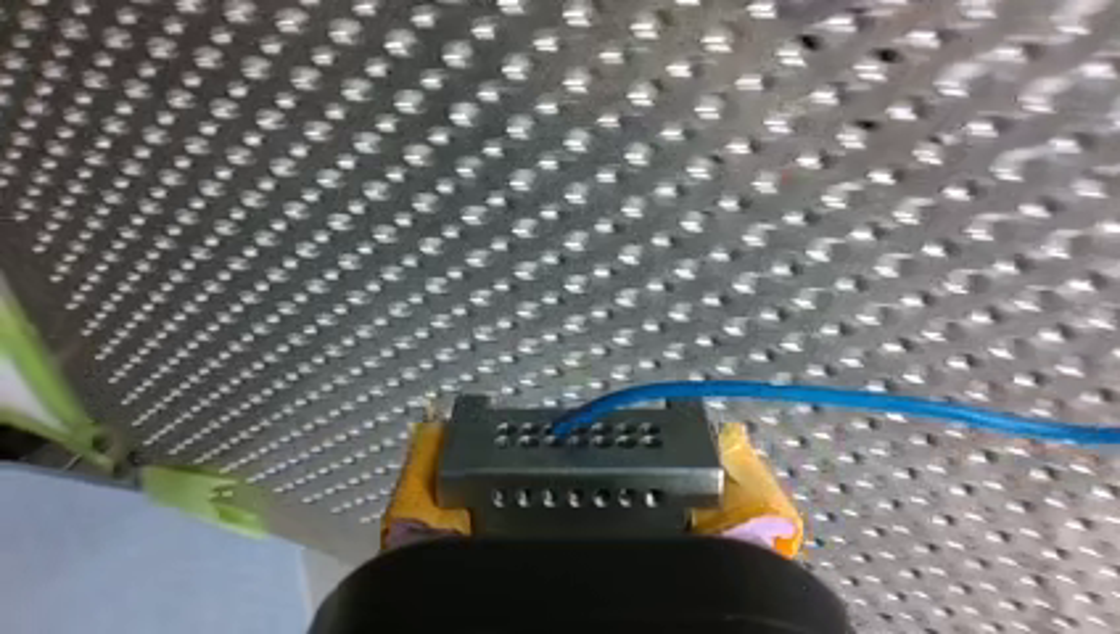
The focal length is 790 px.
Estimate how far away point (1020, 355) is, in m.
0.247
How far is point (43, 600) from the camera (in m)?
0.685
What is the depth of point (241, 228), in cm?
34.1
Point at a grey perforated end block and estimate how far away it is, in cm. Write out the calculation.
Position in the image: (611, 482)
Edge pixels: (442, 464), (722, 471)
Span in the image = √((722 − 442)² + (471 − 464)²) = 280 px
Actual span ≈ 4.0 cm
Distance = focal length × actual span ÷ span in the image = 790 × 4.0 ÷ 280 = 11.3 cm
